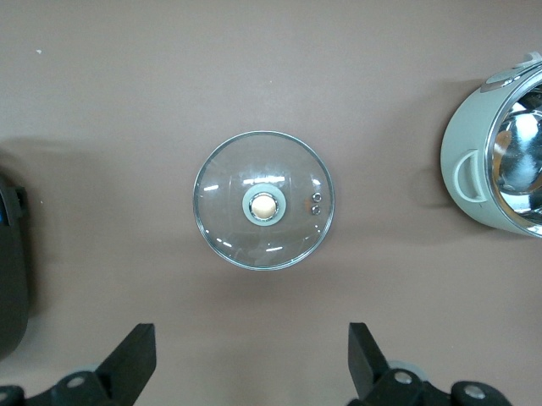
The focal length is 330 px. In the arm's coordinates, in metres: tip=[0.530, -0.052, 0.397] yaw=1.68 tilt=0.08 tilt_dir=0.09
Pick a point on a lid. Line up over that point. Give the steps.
Lid: at (263, 200)
Going straight down, the gripper lands at: (267, 207)
Gap right in the picture ~ -0.006 m
Gap up in the picture ~ 0.012 m
Picture right, in the arm's axes = (cos(yaw), sin(yaw)) = (cos(1.68), sin(1.68)) = (-0.109, 0.994)
Picture up, in the arm's axes = (-sin(yaw), cos(yaw)) = (-0.994, -0.109)
Move = gap right * picture right + gap up * picture up = -0.006 * (-0.109, 0.994) + 0.012 * (-0.994, -0.109) = (-0.011, -0.007) m
Target = tip + move = (0.530, -0.052) + (-0.011, -0.007) = (0.519, -0.059) m
Length of the move = sqrt((-0.011)**2 + (-0.007)**2) = 0.013 m
Lined up before the move (within 0.02 m)? 0.013 < 0.02, so yes
